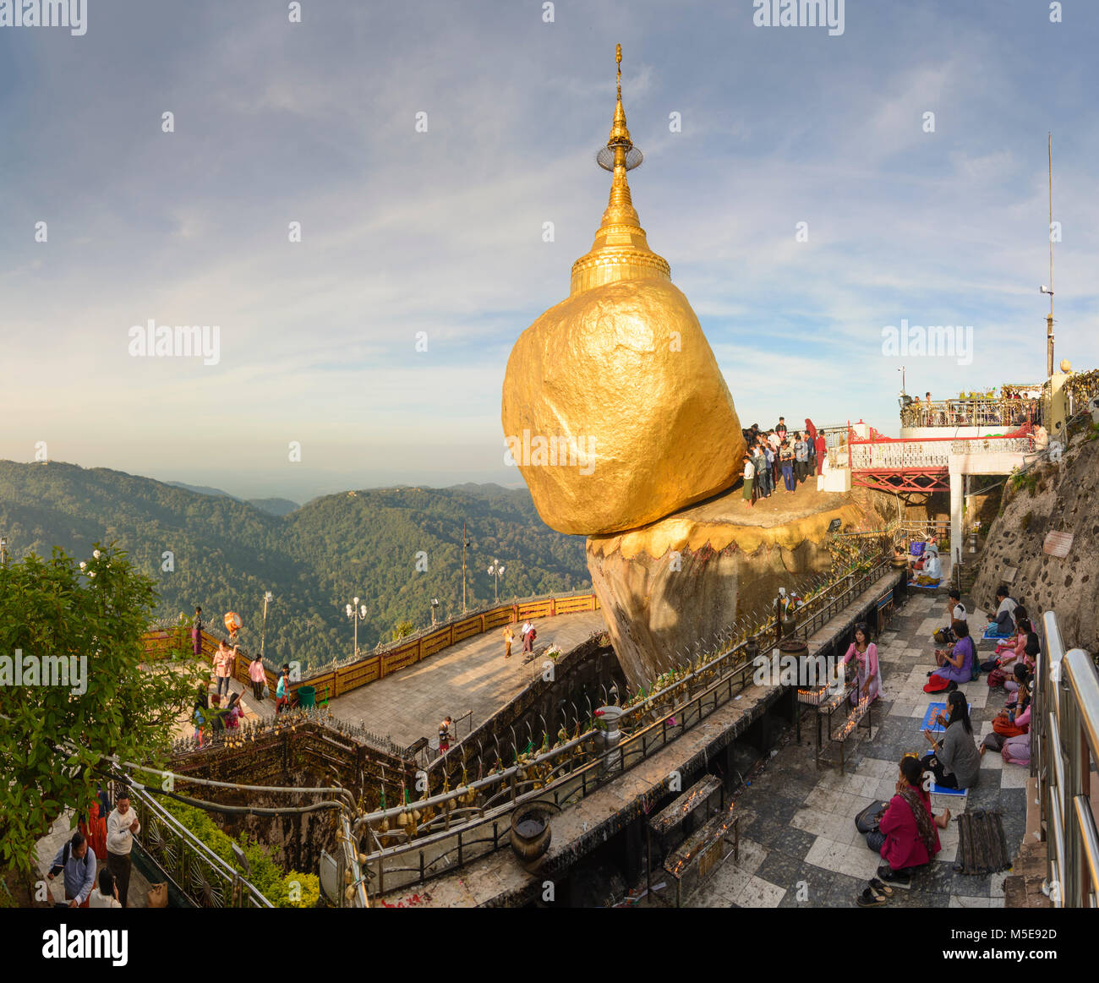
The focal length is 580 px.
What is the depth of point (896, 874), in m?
5.78
